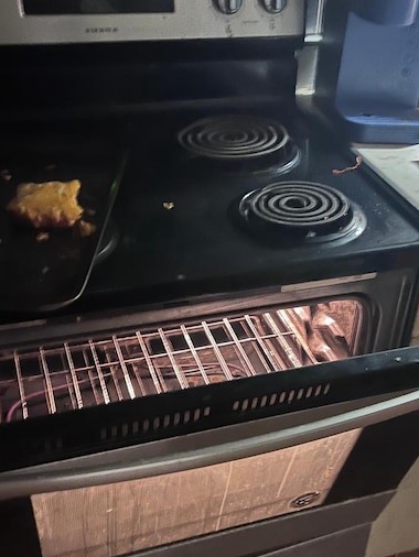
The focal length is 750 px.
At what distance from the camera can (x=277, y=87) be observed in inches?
56.1

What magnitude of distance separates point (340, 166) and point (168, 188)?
0.30 meters

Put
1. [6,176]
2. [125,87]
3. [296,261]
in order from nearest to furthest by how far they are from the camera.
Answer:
[296,261]
[6,176]
[125,87]

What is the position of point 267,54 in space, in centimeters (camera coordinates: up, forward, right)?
(40, 138, 11)

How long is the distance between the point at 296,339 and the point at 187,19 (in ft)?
1.85

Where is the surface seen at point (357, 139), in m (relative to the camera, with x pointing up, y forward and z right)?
(0.24, 1.31, 0.26)

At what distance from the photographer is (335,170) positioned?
1.22 meters

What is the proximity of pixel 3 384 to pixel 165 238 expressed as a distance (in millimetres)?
337

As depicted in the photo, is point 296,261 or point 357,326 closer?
point 296,261

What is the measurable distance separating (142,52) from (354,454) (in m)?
0.76

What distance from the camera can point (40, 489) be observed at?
821 mm

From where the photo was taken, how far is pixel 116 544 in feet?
3.50

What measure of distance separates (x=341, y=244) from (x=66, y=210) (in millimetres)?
362

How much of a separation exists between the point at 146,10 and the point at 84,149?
257mm

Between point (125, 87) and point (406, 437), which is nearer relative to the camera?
point (406, 437)

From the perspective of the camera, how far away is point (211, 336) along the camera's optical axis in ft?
3.90

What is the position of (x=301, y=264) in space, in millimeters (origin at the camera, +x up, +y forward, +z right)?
(17, 958, 118)

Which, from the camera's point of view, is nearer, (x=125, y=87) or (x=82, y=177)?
(x=82, y=177)

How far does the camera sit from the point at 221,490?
1005 mm

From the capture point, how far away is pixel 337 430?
0.90 m

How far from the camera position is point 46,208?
99 centimetres

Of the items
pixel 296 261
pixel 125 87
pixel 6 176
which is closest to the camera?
pixel 296 261

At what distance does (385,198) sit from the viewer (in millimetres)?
1138
